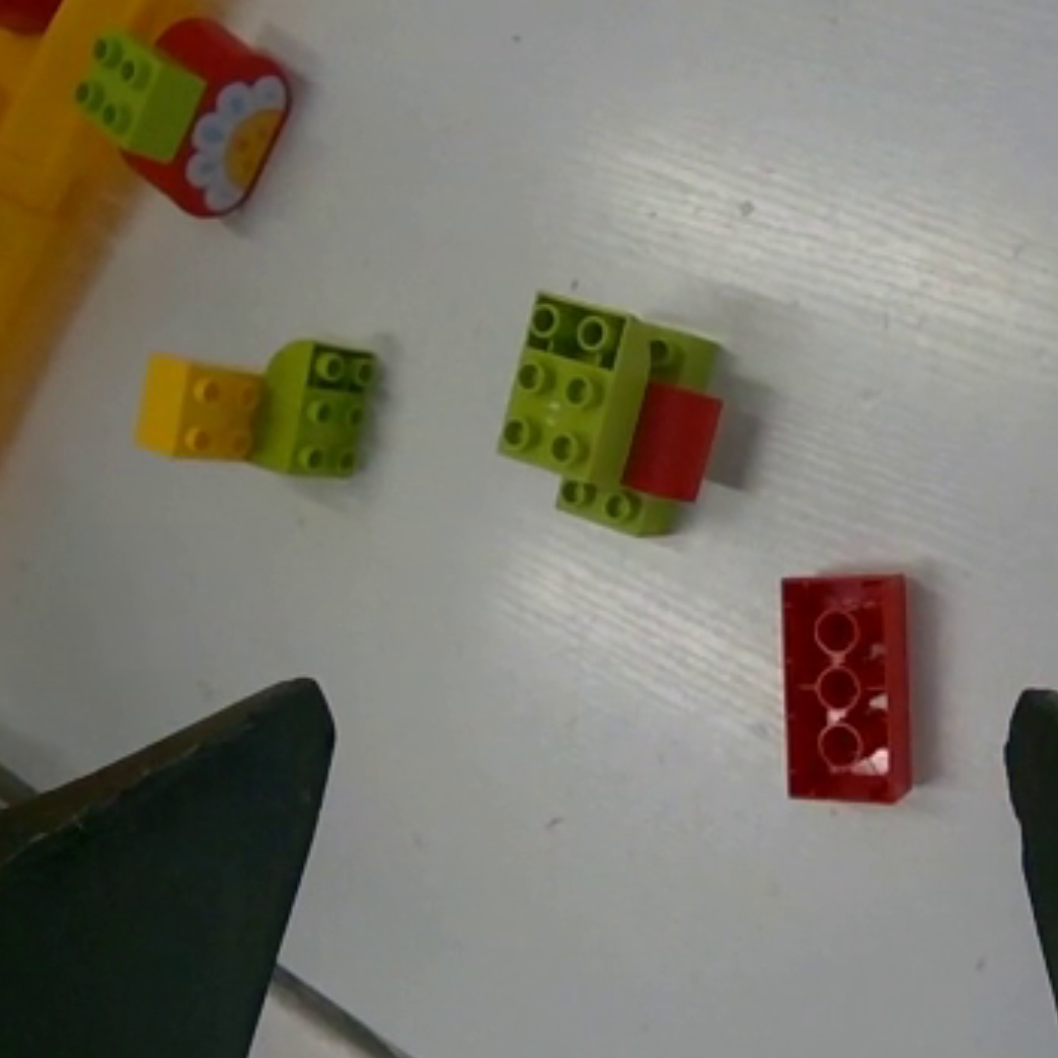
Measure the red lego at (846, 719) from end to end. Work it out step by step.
True span ~ 6.4 cm
Edge pixels: (846, 576), (846, 801)
Span in the image = 801 - 576 = 225 px
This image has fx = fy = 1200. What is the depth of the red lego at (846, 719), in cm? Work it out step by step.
Distance = focal length * true span / span in the image = 1200 * 6.4 / 225 = 34.1 cm
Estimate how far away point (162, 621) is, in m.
0.478
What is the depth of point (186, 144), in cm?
41.5
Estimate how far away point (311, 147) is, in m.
0.436
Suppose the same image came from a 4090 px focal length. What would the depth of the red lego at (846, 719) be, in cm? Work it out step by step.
Distance = focal length * true span / span in the image = 4090 * 6.4 / 225 = 116.3 cm
